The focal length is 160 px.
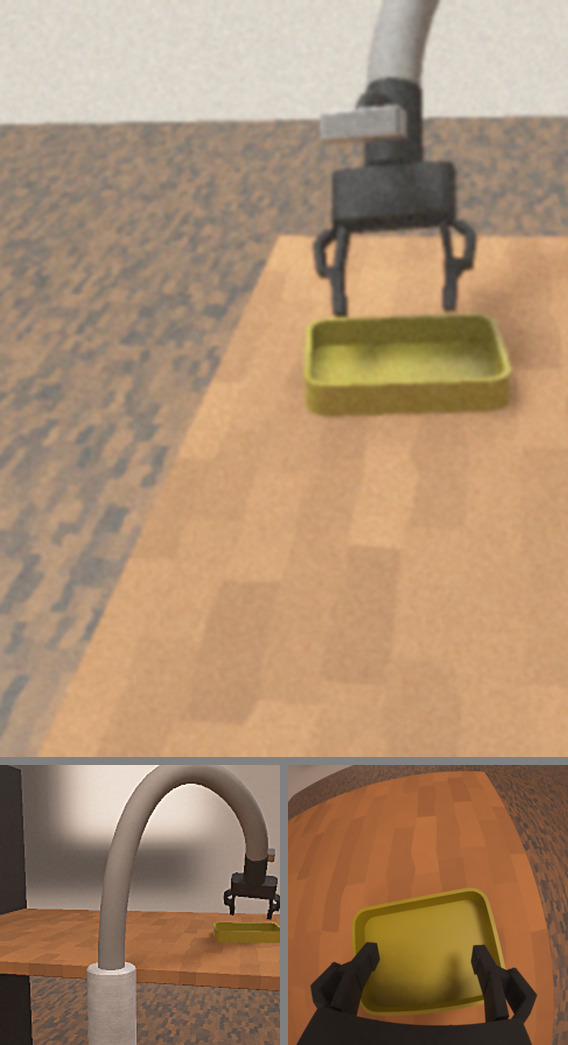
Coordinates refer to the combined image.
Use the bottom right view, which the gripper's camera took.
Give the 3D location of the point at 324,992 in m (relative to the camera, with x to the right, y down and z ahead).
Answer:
(-0.069, 0.057, 0.083)

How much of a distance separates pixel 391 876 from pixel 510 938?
0.642ft

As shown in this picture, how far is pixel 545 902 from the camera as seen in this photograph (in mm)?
1107

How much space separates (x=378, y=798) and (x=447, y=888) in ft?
1.035

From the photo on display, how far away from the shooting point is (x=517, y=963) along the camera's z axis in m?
0.179

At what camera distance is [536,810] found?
1493 mm

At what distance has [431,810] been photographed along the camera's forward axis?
295 mm

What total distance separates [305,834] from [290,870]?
4.75 inches

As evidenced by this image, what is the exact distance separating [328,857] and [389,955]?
0.245m

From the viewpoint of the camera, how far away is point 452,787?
32.4cm

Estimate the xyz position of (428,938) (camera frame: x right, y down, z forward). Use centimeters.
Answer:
(0.0, 4.3, 20.5)

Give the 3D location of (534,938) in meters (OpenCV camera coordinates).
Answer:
(0.142, 0.046, 0.186)

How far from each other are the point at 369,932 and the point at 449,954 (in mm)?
113

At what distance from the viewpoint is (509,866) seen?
0.229m

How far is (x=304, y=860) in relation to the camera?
0.308 m

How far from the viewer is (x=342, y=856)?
11.25 inches

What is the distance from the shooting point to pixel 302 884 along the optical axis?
0.280 meters

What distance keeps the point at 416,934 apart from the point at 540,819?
2.086m
